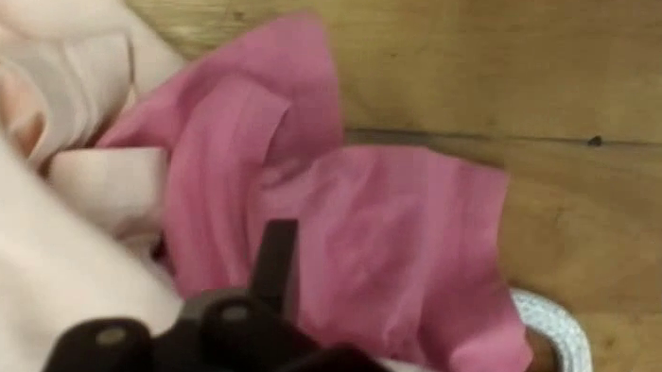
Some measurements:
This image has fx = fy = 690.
[request] What's the length of the vector from the surface at (597, 328) to the surface at (371, 165)?
Options: 25.3cm | 94.9cm | 49.0cm | 13.1cm
[reply] 13.1cm
[request] If I'm looking through this camera, how far away is the pink shirt at pixel (361, 230)?
Options: 25.7cm | 54.7cm | 79.9cm | 37.5cm
[reply] 25.7cm
[request] how far the pink shirt at pixel (361, 230) from the surface at (508, 184)
Options: 12.9cm | 6.9cm | 1.9cm | 3.6cm
[reply] 6.9cm
[request] The surface at (597, 328) is how far from the camera?
Options: 17.5cm | 30.3cm
[reply] 30.3cm
[request] Say whether the surface at (613, 37) is located less than 48cm from the camera that shot this.
Options: Yes | No
[reply] Yes
[request] For this image, determine the depth of the surface at (559, 192).
Options: 8.1cm | 28.7cm | 54.1cm | 15.3cm
[reply] 28.7cm
